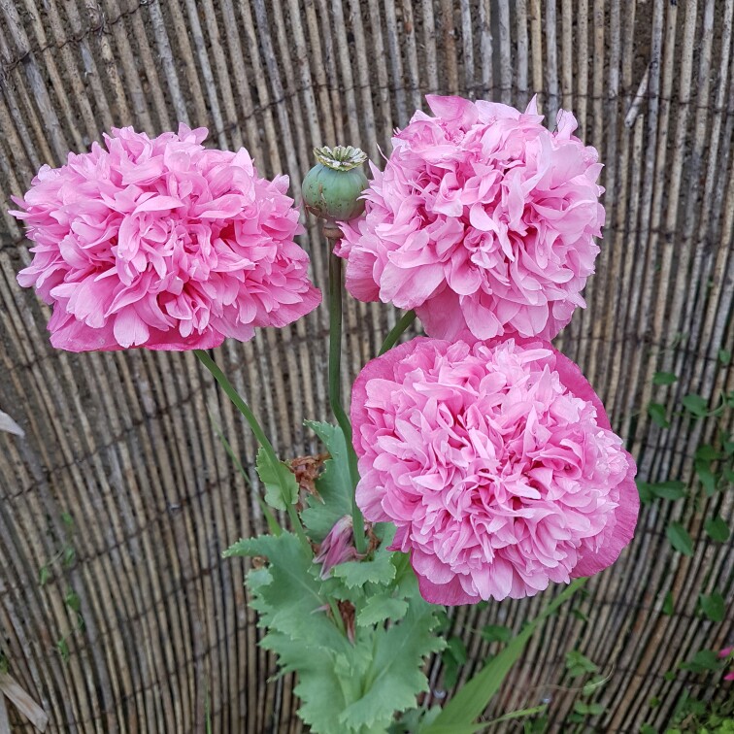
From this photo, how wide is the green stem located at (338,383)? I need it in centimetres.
Approx. 0.4 cm
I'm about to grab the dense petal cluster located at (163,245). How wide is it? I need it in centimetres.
Approx. 10.2 cm
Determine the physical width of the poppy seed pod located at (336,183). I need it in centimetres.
Approx. 2.7 cm
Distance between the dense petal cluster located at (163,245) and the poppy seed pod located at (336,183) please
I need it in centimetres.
Approx. 6.3 cm
